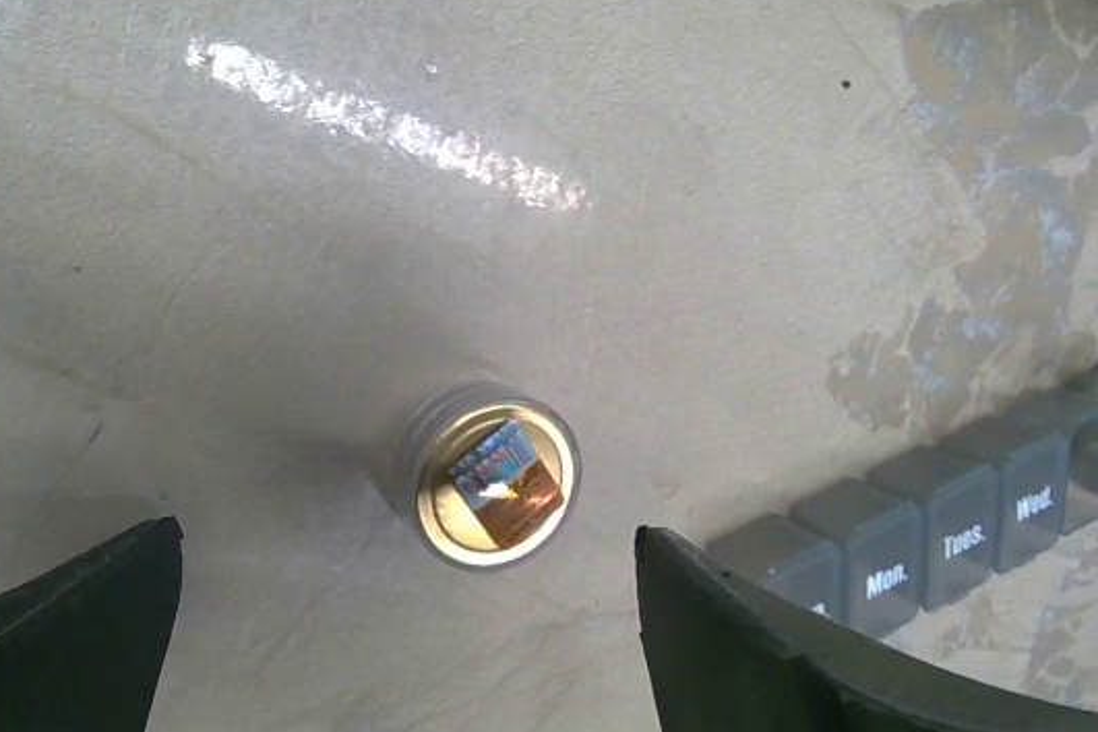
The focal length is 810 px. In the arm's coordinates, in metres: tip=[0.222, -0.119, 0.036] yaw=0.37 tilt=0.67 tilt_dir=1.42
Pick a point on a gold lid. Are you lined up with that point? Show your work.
Gold lid: at (447, 520)
Going straight down, the gripper lands at: (363, 490)
Error right in the image: about 0.014 m
Error up in the image: about -0.003 m
Image right, in the arm's axes = (cos(yaw), sin(yaw)) = (cos(0.37), sin(0.37)) = (0.932, 0.362)
Image up, in the arm's axes = (-sin(yaw), cos(yaw)) = (-0.362, 0.932)
Move = error right * image right + error up * image up = 0.014 * (0.932, 0.362) + (-0.003) * (-0.362, 0.932) = (0.014, 0.002) m
Target = tip + move = (0.222, -0.119) + (0.014, 0.002) = (0.236, -0.117) m
Length of the move = sqrt(0.014^2 + 0.002^2) = 0.014 m
Lined up (within 0.02 m)? 0.014 < 0.02, so yes
